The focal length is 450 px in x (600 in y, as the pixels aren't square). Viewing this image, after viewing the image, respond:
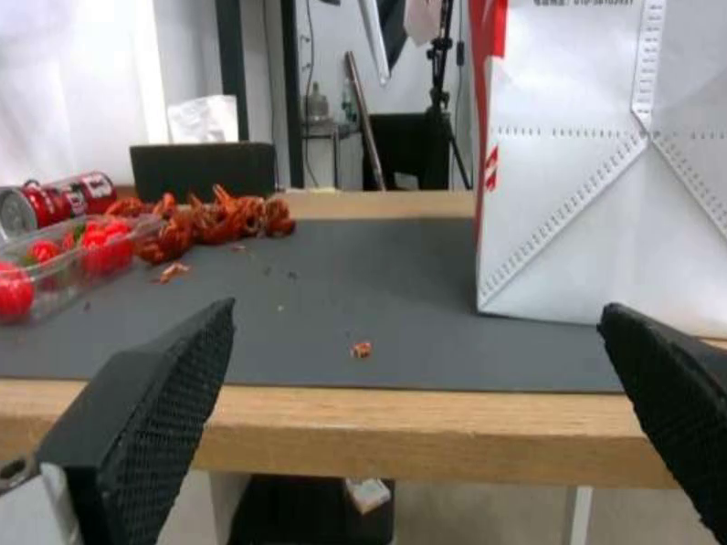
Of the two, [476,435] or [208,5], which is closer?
[476,435]

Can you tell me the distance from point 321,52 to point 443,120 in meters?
1.017

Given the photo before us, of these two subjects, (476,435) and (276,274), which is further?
(276,274)

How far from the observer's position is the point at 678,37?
25.3cm

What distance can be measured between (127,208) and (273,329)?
0.361m

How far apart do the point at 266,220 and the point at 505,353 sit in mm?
366

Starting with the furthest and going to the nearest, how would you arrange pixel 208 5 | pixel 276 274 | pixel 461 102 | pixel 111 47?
1. pixel 461 102
2. pixel 208 5
3. pixel 111 47
4. pixel 276 274

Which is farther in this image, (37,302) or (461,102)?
(461,102)

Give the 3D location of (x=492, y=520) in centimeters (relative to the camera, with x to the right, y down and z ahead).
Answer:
(37.6, 54.2, 125.2)

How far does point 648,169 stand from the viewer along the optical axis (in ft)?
0.879

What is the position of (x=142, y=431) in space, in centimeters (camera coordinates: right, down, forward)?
(-3.9, 2.1, 7.8)

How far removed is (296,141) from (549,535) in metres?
1.208

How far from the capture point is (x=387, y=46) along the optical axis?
133.0 centimetres

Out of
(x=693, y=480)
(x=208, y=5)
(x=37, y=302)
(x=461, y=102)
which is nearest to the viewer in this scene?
(x=693, y=480)

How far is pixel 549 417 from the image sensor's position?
0.686ft

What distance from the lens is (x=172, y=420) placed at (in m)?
0.089

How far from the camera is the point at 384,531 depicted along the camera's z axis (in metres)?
1.162

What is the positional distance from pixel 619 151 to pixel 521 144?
0.060 metres

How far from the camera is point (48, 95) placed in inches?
35.21

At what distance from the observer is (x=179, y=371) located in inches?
3.63

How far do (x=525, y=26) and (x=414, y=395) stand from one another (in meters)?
0.184

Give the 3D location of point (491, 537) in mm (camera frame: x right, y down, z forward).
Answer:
(359, 556, 1202)

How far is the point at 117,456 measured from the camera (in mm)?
73
